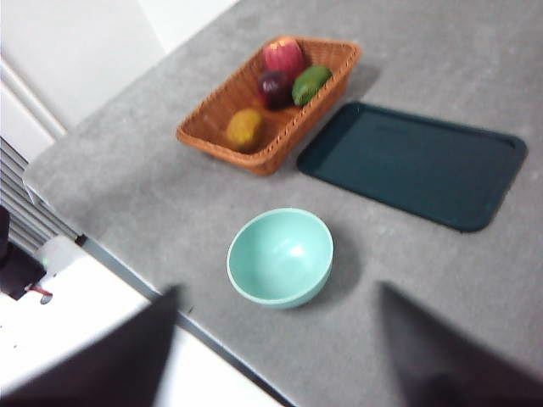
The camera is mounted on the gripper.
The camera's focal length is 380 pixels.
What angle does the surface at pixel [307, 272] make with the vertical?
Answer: About 81 degrees.
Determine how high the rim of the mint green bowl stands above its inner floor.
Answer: About 2 inches.
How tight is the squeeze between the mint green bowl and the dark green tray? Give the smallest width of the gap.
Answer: About 3 inches.
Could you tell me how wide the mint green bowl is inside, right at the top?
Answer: About 4 inches.
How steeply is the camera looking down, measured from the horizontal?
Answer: About 48 degrees.
